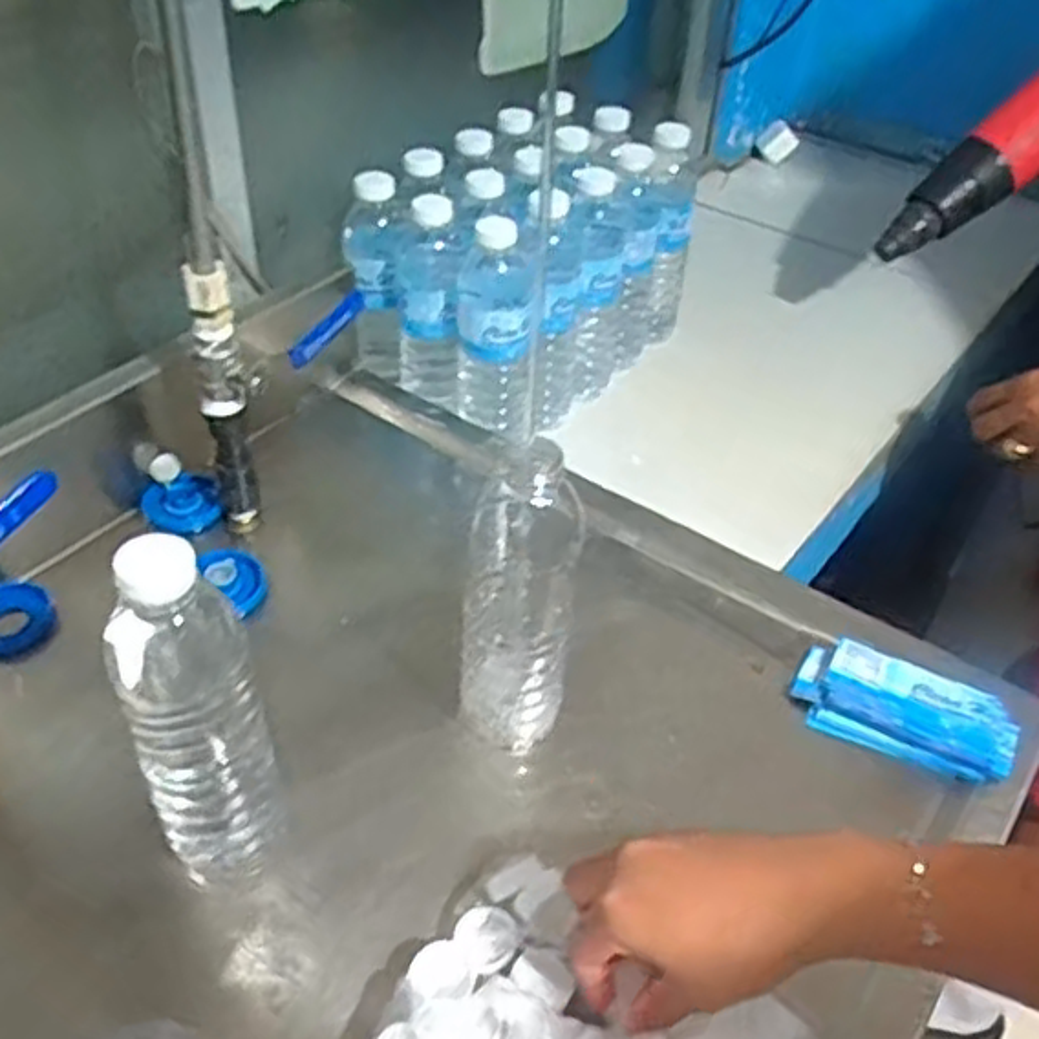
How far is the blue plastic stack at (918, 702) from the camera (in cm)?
63.6
